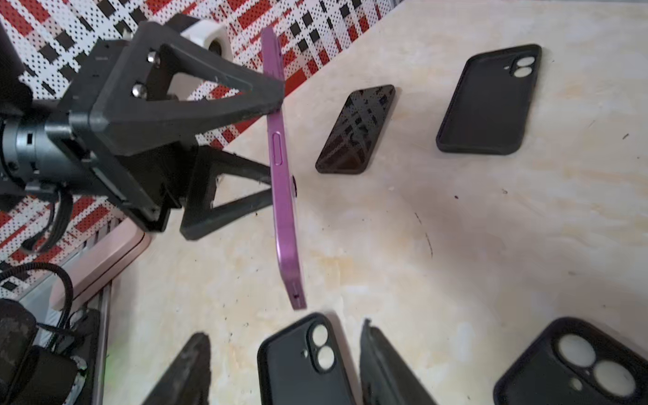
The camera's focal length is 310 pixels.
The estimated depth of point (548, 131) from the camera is 311 mm.
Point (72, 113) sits 117 mm from the camera.
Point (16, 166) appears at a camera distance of 156 mm.
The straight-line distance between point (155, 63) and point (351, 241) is 239 mm.
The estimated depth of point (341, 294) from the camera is 298 mm.
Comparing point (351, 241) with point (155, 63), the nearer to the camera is point (155, 63).
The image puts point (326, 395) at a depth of 251 mm.
